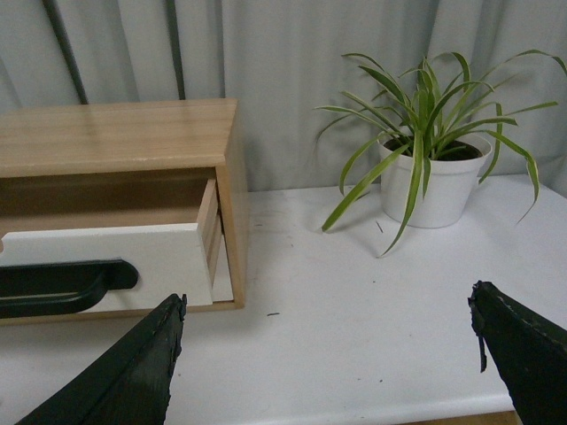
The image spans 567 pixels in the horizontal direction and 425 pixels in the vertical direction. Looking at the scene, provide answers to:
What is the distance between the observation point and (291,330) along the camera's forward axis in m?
0.425

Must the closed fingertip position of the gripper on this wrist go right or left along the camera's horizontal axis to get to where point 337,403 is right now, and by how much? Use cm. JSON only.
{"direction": "right", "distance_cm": 4.5}

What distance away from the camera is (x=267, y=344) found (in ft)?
1.344

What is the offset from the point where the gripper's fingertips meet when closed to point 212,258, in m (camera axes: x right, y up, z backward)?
(-0.072, -0.015, -0.217)

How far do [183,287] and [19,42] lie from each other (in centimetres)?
49.8

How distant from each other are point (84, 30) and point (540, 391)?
63.8cm

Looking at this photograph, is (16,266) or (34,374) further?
(34,374)

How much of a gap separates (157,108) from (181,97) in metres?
0.068

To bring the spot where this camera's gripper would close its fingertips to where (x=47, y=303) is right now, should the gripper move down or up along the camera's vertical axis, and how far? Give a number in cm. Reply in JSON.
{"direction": "down", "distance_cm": 3.7}

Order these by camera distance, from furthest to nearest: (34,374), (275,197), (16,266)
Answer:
(275,197) > (34,374) > (16,266)

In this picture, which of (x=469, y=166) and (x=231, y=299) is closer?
(x=231, y=299)

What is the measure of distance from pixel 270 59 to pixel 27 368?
526 millimetres

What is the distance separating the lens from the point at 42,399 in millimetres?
359

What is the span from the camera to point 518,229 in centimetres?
58.5

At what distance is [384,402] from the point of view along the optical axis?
1.136ft

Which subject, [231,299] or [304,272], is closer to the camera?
[231,299]

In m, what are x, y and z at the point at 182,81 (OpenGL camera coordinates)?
(-0.163, 0.219, -0.566)

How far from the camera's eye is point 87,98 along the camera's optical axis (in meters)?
0.566

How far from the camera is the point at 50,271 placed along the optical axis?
0.858ft

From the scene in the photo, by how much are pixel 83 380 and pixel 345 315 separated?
40.4cm

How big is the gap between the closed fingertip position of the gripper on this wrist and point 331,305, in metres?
0.372

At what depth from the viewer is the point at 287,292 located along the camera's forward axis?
478 millimetres

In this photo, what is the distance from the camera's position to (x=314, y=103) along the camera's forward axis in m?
0.608

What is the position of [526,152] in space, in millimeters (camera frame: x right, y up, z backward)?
(280, 74, -403)

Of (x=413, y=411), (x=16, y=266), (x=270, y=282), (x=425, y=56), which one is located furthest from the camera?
(x=425, y=56)

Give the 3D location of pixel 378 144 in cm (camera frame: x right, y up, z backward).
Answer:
(15.6, 11.9, -58.0)
